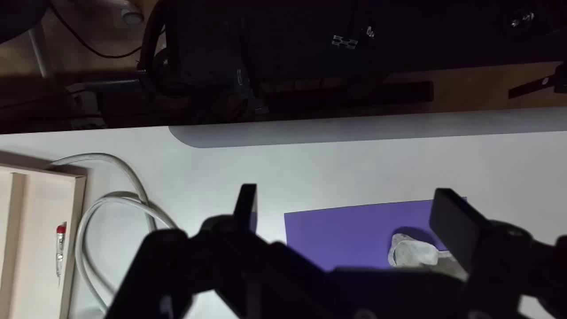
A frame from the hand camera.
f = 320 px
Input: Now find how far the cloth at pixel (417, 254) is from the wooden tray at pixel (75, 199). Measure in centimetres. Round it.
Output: The distance is about 49cm.
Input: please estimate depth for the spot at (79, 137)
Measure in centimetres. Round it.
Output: Roughly 49cm.
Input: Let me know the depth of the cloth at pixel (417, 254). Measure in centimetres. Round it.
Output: I'd estimate 44cm.
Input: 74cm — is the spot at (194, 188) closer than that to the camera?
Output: yep
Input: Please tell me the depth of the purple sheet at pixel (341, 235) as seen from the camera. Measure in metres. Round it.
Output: Roughly 0.47m.
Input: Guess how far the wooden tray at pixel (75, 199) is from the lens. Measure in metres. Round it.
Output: 0.47m from the camera.
